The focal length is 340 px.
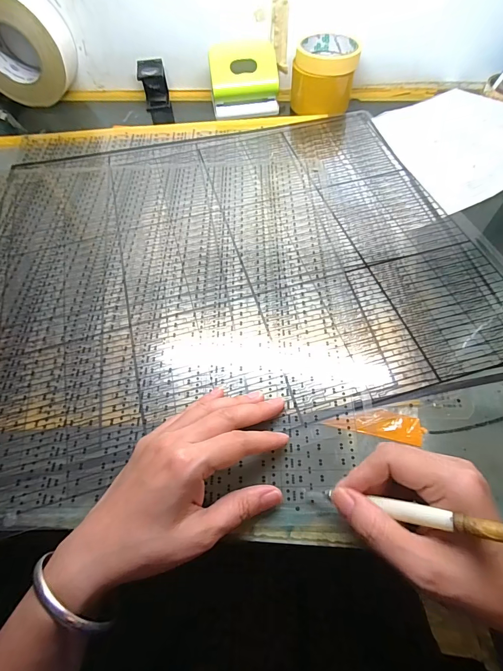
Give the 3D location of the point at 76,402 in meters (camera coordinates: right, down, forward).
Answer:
(-0.147, 0.056, 0.286)

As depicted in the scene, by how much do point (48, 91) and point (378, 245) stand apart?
58.3 cm

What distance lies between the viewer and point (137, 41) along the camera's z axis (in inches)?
21.16

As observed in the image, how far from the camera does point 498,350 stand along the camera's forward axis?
0.30m

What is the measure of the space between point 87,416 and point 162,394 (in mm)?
62

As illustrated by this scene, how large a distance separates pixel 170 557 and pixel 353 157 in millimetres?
486

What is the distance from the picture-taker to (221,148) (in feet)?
1.58

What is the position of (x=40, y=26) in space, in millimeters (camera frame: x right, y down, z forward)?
(-299, -437, 482)

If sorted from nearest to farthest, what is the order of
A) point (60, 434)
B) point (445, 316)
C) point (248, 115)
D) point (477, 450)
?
point (60, 434) < point (445, 316) < point (477, 450) < point (248, 115)

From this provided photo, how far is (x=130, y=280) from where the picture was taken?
1.154 feet

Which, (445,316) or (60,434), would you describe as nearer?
(60,434)

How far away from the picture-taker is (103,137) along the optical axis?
1.667 feet

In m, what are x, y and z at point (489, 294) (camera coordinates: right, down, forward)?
(0.234, -0.040, 0.334)

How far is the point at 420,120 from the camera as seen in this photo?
1.658 feet

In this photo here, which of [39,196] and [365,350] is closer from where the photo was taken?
[365,350]

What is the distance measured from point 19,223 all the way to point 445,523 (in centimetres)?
50.9

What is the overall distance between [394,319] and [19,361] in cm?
34.6

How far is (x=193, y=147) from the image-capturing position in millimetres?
483

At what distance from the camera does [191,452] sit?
21.0 cm

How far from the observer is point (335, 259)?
361 millimetres

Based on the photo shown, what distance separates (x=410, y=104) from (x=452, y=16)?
0.406 ft

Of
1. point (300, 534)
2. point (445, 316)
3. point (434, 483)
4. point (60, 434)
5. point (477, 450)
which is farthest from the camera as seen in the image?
point (477, 450)

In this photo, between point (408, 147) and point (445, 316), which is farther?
point (408, 147)
